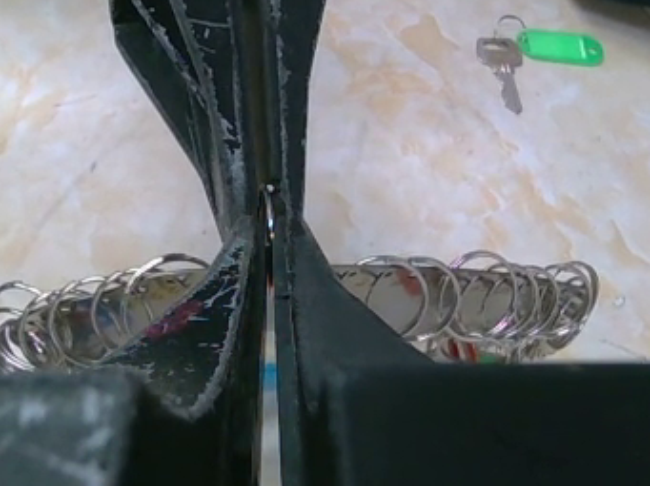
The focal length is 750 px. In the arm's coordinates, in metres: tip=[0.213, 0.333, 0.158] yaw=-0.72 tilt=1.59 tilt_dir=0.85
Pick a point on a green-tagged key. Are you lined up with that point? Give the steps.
Green-tagged key: pixel (578, 50)
Going straight down, the gripper lands at: (232, 468)
Gap right in the picture ≈ 0.179 m
Gap up in the picture ≈ 0.221 m
Picture right, in the arm's axes = (cos(yaw), sin(yaw)) = (cos(-0.72), sin(-0.72)) = (0.752, -0.659)
Picture up, in the arm's axes = (-sin(yaw), cos(yaw)) = (0.659, 0.752)
Move = gap right × picture right + gap up × picture up = 0.179 × (0.752, -0.659) + 0.221 × (0.659, 0.752) = (0.280, 0.048) m
Target = tip + move = (0.213, 0.333) + (0.280, 0.048) = (0.493, 0.381) m
Length of the move = √(0.280² + 0.048²) = 0.284 m
Lined up (within 0.02 m)? 0.284 ≥ 0.02, so no
